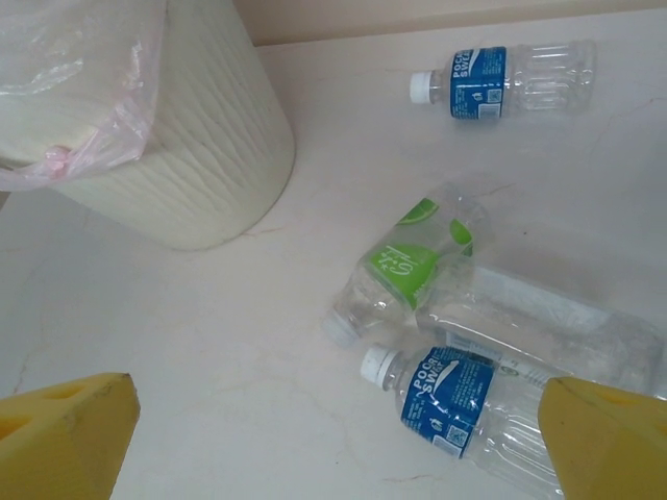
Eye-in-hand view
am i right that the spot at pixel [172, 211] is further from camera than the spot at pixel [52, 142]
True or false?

True

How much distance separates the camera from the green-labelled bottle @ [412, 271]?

317 mm

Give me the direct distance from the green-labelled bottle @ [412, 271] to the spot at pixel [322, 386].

132 mm

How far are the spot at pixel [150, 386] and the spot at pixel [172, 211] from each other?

180 mm

